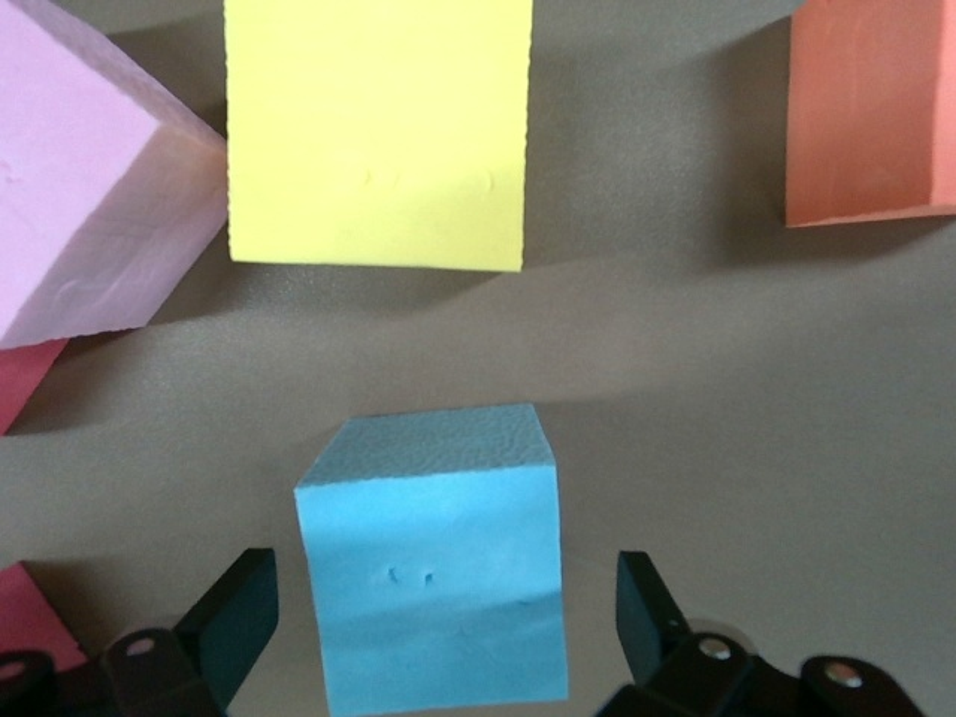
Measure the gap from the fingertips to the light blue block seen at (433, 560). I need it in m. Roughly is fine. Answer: 0.04 metres.
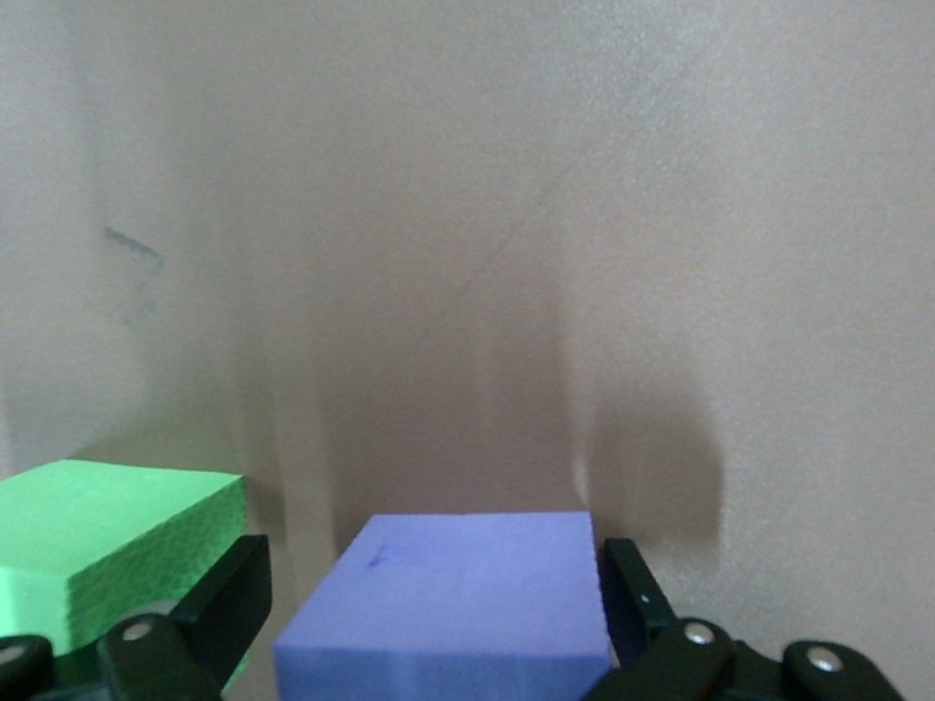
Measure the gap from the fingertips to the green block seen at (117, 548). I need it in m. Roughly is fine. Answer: 0.08 metres.
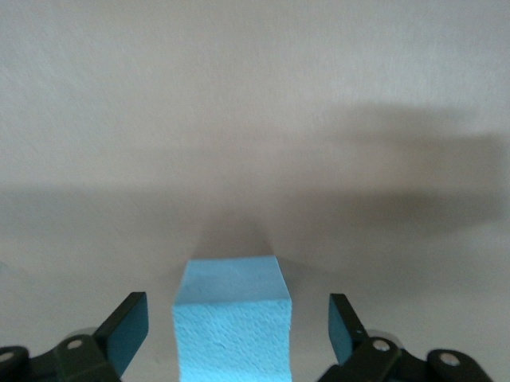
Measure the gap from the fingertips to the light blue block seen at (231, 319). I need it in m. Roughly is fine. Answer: 0.02 metres.
